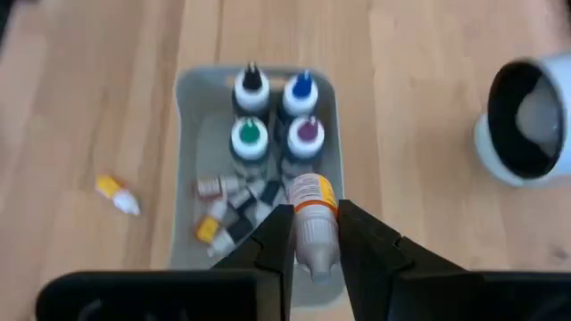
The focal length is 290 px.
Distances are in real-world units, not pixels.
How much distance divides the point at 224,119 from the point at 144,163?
9.5cm

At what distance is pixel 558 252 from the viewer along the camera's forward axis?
12.79 inches

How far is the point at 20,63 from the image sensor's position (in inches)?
12.22

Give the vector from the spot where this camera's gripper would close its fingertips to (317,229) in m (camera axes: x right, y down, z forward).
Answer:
(-0.001, 0.004, -0.012)

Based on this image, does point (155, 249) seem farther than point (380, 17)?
No

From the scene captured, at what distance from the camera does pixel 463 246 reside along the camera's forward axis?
1.033 ft

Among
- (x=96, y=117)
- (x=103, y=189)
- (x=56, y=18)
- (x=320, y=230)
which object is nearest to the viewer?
(x=320, y=230)

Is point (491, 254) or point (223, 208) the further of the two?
point (491, 254)

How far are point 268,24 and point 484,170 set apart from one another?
318 millimetres

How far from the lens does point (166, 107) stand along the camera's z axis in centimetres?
31.7

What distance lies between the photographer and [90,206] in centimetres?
28.1

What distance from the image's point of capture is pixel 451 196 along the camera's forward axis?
0.328 m

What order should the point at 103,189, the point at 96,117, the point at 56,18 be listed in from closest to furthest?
the point at 103,189 → the point at 96,117 → the point at 56,18

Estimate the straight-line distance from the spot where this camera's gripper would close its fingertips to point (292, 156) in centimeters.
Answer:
12.7

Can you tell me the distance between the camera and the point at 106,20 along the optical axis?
1.101ft

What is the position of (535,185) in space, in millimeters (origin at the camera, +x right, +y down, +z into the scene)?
(299, 29, 344)

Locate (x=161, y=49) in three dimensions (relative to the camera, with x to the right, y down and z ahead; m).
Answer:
(-0.146, -0.131, 0.334)

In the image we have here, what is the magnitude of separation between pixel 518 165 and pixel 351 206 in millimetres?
270

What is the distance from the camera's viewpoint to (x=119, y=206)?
0.907 ft

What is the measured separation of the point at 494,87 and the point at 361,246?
0.989 feet

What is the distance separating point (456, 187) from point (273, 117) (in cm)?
23.3

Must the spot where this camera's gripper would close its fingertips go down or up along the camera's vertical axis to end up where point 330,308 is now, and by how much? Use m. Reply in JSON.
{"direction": "down", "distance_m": 0.126}

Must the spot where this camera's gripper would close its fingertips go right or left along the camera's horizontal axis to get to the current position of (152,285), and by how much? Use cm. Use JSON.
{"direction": "left", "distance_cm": 2.7}

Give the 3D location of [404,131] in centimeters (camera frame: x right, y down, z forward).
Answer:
(14.0, -3.6, 34.3)

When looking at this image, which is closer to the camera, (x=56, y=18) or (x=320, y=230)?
(x=320, y=230)

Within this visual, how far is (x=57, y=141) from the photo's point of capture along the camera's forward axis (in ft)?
0.964

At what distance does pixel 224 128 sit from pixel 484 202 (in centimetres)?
31.0
